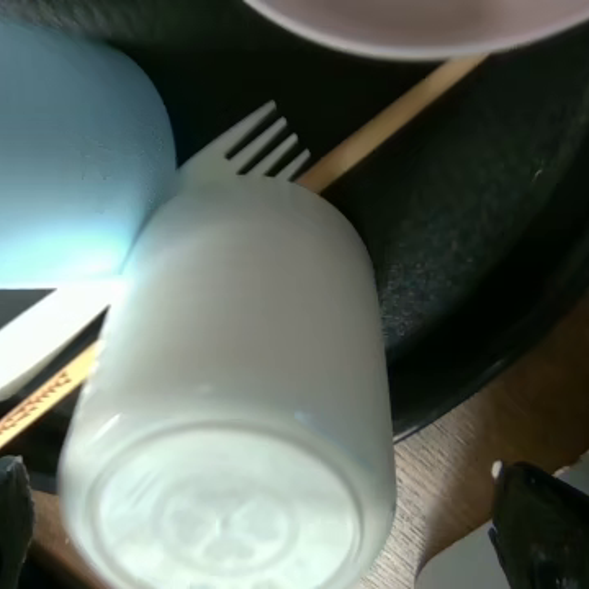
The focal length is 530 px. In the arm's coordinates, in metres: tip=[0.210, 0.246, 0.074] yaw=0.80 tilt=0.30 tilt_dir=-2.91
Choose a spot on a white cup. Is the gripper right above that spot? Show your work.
White cup: pixel (238, 377)
Where the gripper would land: (262, 488)
Offset right in the image: about -0.002 m
Offset up in the image: about 0.023 m
Image right, in the arm's axes = (cos(yaw), sin(yaw)) = (cos(0.80), sin(0.80)) = (0.697, 0.717)
Image up, in the arm's axes = (-sin(yaw), cos(yaw)) = (-0.717, 0.697)
Move = offset right * image right + offset up * image up = -0.002 * (0.697, 0.717) + 0.023 * (-0.717, 0.697) = (-0.018, 0.015) m
New position = tip + move = (0.210, 0.246) + (-0.018, 0.015) = (0.192, 0.261) m
Length of the move = sqrt((-0.018)^2 + 0.015^2) = 0.023 m
Lined up (within 0.02 m)? 0.023 >= 0.02, so no
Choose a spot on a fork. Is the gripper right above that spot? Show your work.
Fork: pixel (72, 328)
Where the gripper would land: (262, 488)
Offset right in the image: about -0.090 m
Offset up in the image: about -0.004 m
Image right, in the arm's axes = (cos(yaw), sin(yaw)) = (cos(0.80), sin(0.80)) = (0.697, 0.717)
Image up, in the arm's axes = (-sin(yaw), cos(yaw)) = (-0.717, 0.697)
Move = offset right * image right + offset up * image up = -0.090 * (0.697, 0.717) + (-0.004) * (-0.717, 0.697) = (-0.060, -0.067) m
New position = tip + move = (0.210, 0.246) + (-0.060, -0.067) = (0.150, 0.179) m
Length of the move = sqrt((-0.060)^2 + (-0.067)^2) = 0.090 m
Lined up (within 0.02 m)? 0.090 >= 0.02, so no
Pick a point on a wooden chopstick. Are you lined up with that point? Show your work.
Wooden chopstick: pixel (400, 113)
Where the gripper would land: (262, 488)
Offset right in the image: about 0.018 m
Offset up in the image: about 0.068 m
Image right, in the arm's axes = (cos(yaw), sin(yaw)) = (cos(0.80), sin(0.80)) = (0.697, 0.717)
Image up, in the arm's axes = (-sin(yaw), cos(yaw)) = (-0.717, 0.697)
Move = offset right * image right + offset up * image up = 0.018 * (0.697, 0.717) + 0.068 * (-0.717, 0.697) = (-0.036, 0.060) m
New position = tip + move = (0.210, 0.246) + (-0.036, 0.060) = (0.174, 0.306) m
Length of the move = sqrt((-0.036)^2 + 0.060^2) = 0.070 m
Lined up (within 0.02 m)? 0.070 >= 0.02, so no
